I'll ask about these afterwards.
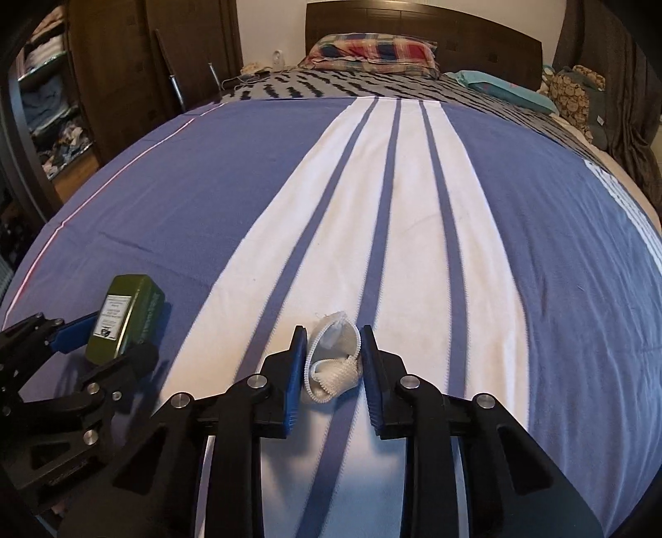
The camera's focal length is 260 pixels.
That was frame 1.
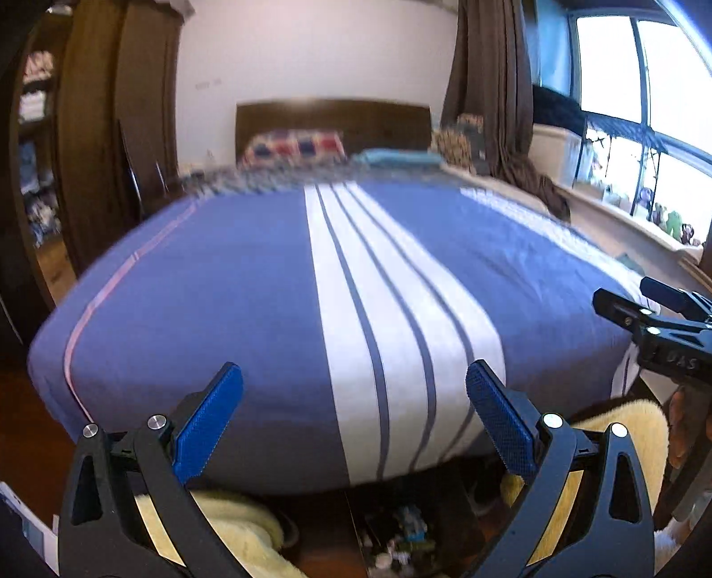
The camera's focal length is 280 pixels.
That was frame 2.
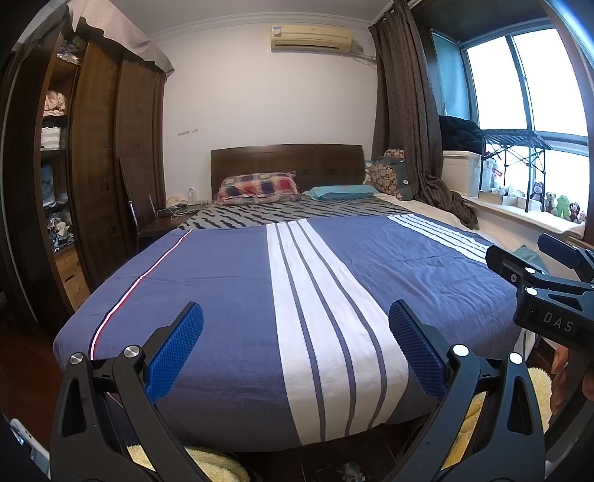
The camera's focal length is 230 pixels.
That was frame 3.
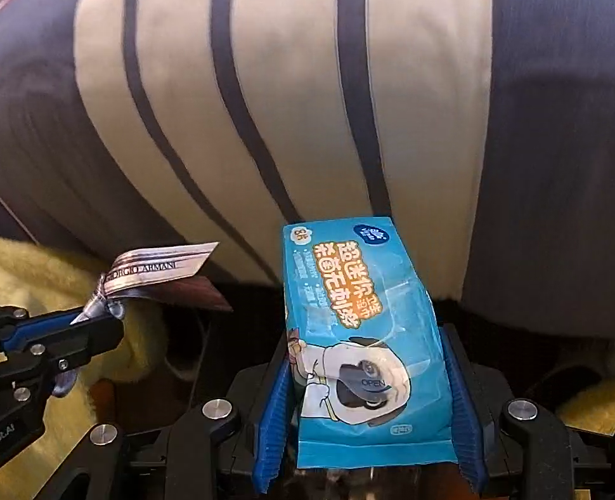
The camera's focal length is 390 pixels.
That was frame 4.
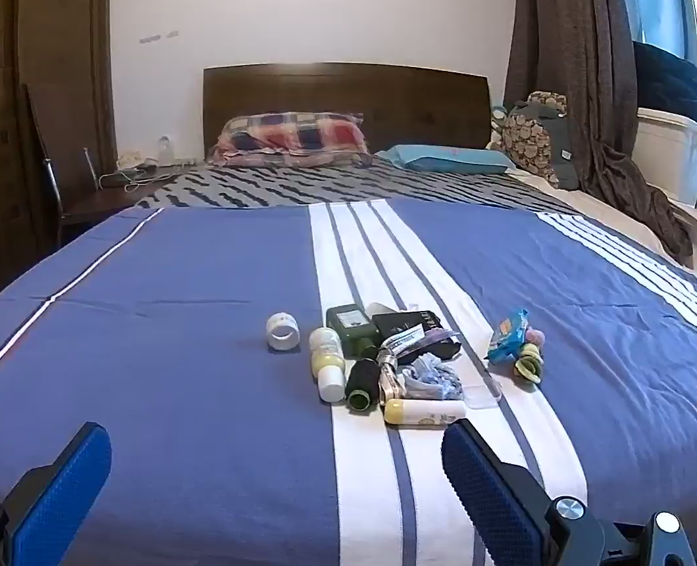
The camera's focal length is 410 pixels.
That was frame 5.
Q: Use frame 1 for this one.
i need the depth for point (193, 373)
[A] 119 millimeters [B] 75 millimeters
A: [A]
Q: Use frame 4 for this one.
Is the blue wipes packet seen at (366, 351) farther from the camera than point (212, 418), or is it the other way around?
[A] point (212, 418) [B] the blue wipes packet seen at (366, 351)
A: [B]
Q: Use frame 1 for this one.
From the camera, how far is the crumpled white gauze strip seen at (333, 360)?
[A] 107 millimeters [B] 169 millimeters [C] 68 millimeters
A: [A]
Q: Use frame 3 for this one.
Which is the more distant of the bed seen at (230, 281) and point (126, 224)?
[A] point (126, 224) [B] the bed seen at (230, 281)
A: [A]
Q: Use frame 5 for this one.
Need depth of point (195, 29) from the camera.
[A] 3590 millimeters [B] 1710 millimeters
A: [B]
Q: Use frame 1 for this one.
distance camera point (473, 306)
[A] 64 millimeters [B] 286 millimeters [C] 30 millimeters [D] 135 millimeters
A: [D]
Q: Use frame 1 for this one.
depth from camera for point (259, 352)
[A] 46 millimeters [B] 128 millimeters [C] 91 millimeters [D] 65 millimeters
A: [B]
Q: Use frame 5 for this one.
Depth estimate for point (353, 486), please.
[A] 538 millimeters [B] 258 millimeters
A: [B]
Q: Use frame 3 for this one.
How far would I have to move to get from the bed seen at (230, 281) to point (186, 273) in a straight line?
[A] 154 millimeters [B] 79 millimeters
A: [A]
